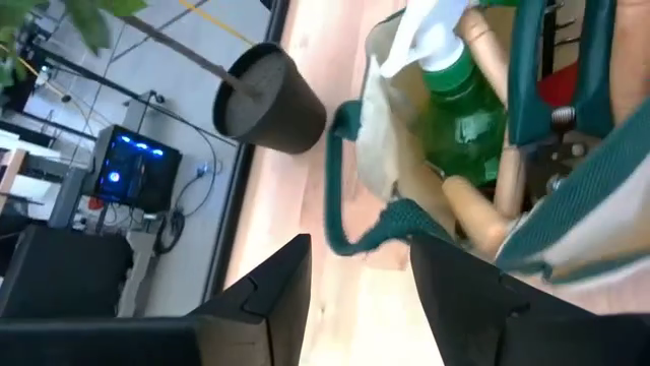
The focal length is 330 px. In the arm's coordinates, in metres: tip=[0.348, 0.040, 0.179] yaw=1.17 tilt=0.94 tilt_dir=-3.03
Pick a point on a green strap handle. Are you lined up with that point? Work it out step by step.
Green strap handle: pixel (404, 220)
Spot straight below the gripper: (479, 296)
Gap right in the picture ≈ 0.000 m
Gap up in the picture ≈ 0.022 m
Picture right, in the arm's axes = (cos(yaw), sin(yaw)) = (cos(1.17), sin(1.17)) = (0.390, 0.921)
Picture up, in the arm's axes = (-sin(yaw), cos(yaw)) = (-0.921, 0.390)
Move = gap right · picture right + gap up · picture up = 0.000 · (0.390, 0.921) + 0.022 · (-0.921, 0.390) = (-0.020, 0.009) m
Target = tip + move = (0.348, 0.040) + (-0.020, 0.009) = (0.328, 0.049) m
Length of the move = √((-0.020)² + 0.009²) = 0.022 m
Lined up (within 0.02 m)? 0.022 ≥ 0.02, so no
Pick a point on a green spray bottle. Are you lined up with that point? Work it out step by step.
Green spray bottle: pixel (461, 126)
Spot straight below the gripper: (479, 296)
Gap right in the picture ≈ 0.024 m, after correcting for the viewing angle (in raw pixels, the point is left of the landing spot)
Gap up in the picture ≈ 0.096 m
Picture right, in the arm's axes = (cos(yaw), sin(yaw)) = (cos(1.17), sin(1.17)) = (0.390, 0.921)
Picture up, in the arm's axes = (-sin(yaw), cos(yaw)) = (-0.921, 0.390)
Move = gap right · picture right + gap up · picture up = 0.024 · (0.390, 0.921) + 0.096 · (-0.921, 0.390) = (-0.079, 0.060) m
Target = tip + move = (0.348, 0.040) + (-0.079, 0.060) = (0.269, 0.100) m
Length of the move = √((-0.079)² + 0.060²) = 0.099 m
Lined up (within 0.02 m)? 0.099 ≥ 0.02, so no
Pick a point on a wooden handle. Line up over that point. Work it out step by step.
Wooden handle: pixel (483, 224)
Spot straight below the gripper: (479, 296)
Gap right in the picture ≈ 0.028 m
Gap up in the picture ≈ 0.024 m
Picture right, in the arm's axes = (cos(yaw), sin(yaw)) = (cos(1.17), sin(1.17)) = (0.390, 0.921)
Picture up, in the arm's axes = (-sin(yaw), cos(yaw)) = (-0.921, 0.390)
Move = gap right · picture right + gap up · picture up = 0.028 · (0.390, 0.921) + 0.024 · (-0.921, 0.390) = (-0.011, 0.035) m
Target = tip + move = (0.348, 0.040) + (-0.011, 0.035) = (0.337, 0.075) m
Length of the move = √((-0.011)² + 0.035²) = 0.037 m
Lined up to begin with (within 0.02 m)? 0.037 ≥ 0.02, so no
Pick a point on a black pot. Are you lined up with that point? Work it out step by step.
Black pot: pixel (276, 120)
Spot straight below the gripper: (479, 296)
Gap right in the picture ≈ -0.156 m
Gap up in the picture ≈ 0.183 m
Picture right, in the arm's axes = (cos(yaw), sin(yaw)) = (cos(1.17), sin(1.17)) = (0.390, 0.921)
Picture up, in the arm's axes = (-sin(yaw), cos(yaw)) = (-0.921, 0.390)
Move = gap right · picture right + gap up · picture up = -0.156 · (0.390, 0.921) + 0.183 · (-0.921, 0.390) = (-0.229, -0.072) m
Target = tip + move = (0.348, 0.040) + (-0.229, -0.072) = (0.119, -0.032) m
Length of the move = √((-0.229)² + (-0.072)²) = 0.240 m
Lined up (within 0.02 m)? 0.240 ≥ 0.02, so no
